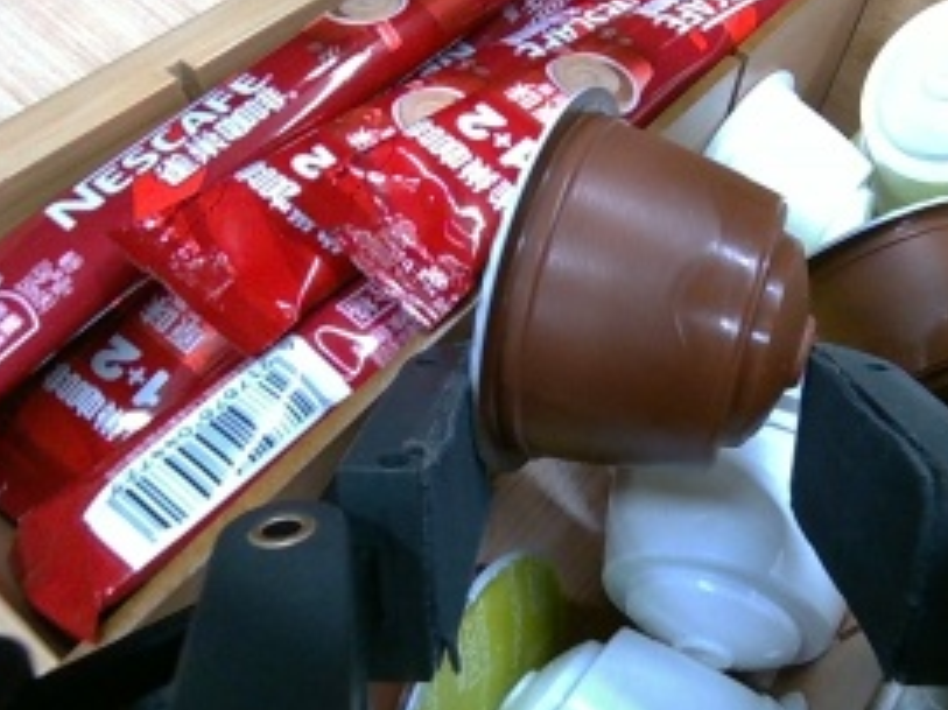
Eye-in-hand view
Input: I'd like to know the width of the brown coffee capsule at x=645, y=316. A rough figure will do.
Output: Just about 0.04 metres.
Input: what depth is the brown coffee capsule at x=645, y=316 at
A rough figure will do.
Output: Somewhere near 0.08 metres.
